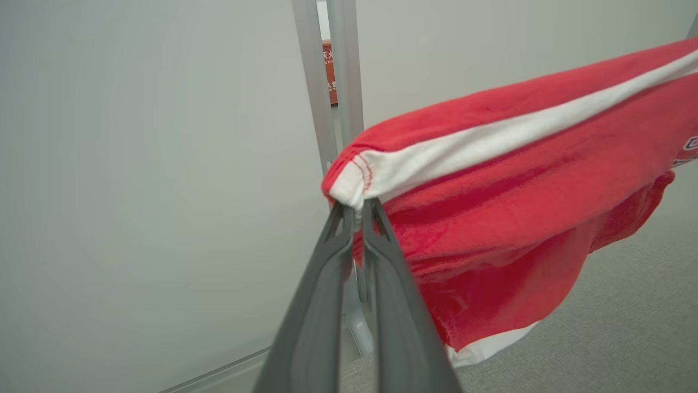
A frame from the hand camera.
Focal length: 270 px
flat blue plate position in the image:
not in the image
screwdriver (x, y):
not in the image
